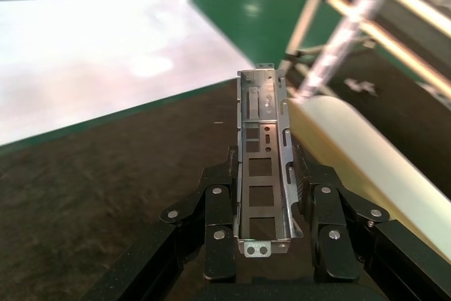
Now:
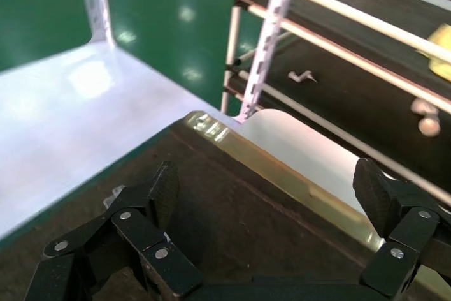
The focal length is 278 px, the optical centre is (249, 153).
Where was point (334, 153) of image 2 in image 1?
[397, 163]
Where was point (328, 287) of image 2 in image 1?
on the gripper
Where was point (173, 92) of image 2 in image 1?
[234, 59]
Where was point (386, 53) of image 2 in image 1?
out of view
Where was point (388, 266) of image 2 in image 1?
on the gripper
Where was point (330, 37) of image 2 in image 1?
[412, 47]
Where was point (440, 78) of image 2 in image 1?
out of view
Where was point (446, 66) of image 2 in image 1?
out of view
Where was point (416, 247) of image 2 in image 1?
on the gripper
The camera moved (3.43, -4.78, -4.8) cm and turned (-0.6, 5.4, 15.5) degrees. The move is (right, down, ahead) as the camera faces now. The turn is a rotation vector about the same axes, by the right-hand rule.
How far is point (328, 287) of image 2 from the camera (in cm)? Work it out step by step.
Match in image 1: it moves with the camera, so can't triangulate
Depth by eye ≈ 7.0 cm
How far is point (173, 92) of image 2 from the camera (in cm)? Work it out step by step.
Match in image 1: (234, 59)
Lens distortion: small
With the camera's turn undone = (234, 59) rotated by (0.6, -5.4, -15.5) degrees = (182, 66)
Disparity in y = 66 - 92 = -26 px
Pixels from centre = 66 - 153 = -87 px
Depth = (focal length · move down - pixels from centre · move ahead) / disparity = (278 · (-4.78) - (-87) · (-4.8)) / (-26) = (-1328.84 - 417.6) / (-26) = -1746.44 / (-26) = 67.2 cm
